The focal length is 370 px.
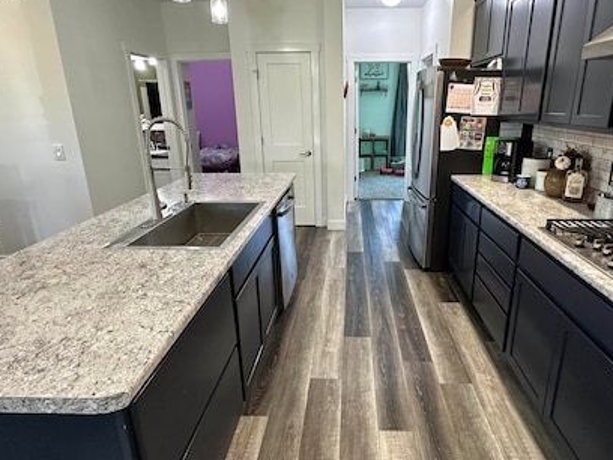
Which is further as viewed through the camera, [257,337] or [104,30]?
[104,30]

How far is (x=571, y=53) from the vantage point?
186cm

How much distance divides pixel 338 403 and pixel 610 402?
1179 millimetres

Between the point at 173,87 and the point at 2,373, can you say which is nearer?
the point at 2,373

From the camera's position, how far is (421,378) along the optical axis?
2.06 meters

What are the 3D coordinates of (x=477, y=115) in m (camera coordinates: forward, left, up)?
(2.77, -1.34, 0.90)

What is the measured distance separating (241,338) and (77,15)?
331 cm

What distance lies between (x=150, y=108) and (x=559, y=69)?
6.09m

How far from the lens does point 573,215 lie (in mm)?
1904

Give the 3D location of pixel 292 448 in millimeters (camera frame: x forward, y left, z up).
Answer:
(1706, 51, -970)

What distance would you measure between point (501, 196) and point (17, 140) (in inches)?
155

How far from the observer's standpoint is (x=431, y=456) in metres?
1.60

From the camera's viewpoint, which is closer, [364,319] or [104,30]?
[364,319]

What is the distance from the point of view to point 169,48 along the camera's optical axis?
188 inches

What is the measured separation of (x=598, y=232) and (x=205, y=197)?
83.7 inches

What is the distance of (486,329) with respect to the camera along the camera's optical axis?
2.46 meters

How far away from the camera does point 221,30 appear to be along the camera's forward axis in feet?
15.1

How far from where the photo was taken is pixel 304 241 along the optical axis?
4.26 metres

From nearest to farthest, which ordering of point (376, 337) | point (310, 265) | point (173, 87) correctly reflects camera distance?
point (376, 337) < point (310, 265) < point (173, 87)

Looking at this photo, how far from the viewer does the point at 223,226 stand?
7.65 feet

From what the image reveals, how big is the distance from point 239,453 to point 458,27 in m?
3.81

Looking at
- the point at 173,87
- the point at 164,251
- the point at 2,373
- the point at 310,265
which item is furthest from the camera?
the point at 173,87

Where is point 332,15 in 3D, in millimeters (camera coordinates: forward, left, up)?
(3845, -298, 2249)
